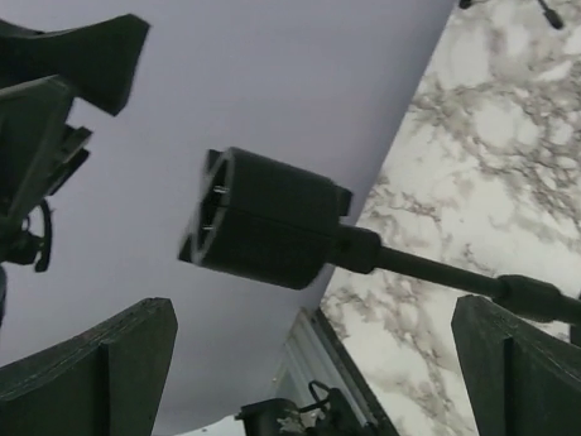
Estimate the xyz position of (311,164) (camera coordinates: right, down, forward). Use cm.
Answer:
(3.3, -8.0, 76.1)

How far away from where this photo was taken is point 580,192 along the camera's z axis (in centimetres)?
41.1

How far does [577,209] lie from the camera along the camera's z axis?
1.341ft

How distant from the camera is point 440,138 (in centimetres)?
62.6

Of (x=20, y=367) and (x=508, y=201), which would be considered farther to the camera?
(x=508, y=201)

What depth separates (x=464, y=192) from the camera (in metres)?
0.552

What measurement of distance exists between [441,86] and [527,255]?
11.82 inches

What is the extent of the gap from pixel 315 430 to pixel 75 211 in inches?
17.01

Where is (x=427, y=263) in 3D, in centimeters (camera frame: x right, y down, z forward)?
(7.1, 2.4, 25.2)

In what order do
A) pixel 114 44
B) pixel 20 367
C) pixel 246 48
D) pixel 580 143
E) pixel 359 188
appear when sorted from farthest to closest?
pixel 359 188 → pixel 246 48 → pixel 580 143 → pixel 114 44 → pixel 20 367

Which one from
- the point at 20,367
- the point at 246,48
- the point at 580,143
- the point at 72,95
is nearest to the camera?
the point at 20,367

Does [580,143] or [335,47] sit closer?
[580,143]

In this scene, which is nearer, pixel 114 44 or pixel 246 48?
pixel 114 44

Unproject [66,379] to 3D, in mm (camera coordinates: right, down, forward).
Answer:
(-40, 29, 91)

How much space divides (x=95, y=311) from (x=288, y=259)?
2.170 feet

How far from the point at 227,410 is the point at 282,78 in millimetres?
571

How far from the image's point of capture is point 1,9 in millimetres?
607

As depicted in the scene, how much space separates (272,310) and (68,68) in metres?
0.566

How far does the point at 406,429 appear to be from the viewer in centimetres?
52.8

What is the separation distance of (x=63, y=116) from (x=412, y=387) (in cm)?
44.5

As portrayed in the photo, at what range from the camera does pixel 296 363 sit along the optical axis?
31.93 inches

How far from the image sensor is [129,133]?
0.687 metres

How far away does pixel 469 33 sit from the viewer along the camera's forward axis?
0.631 m
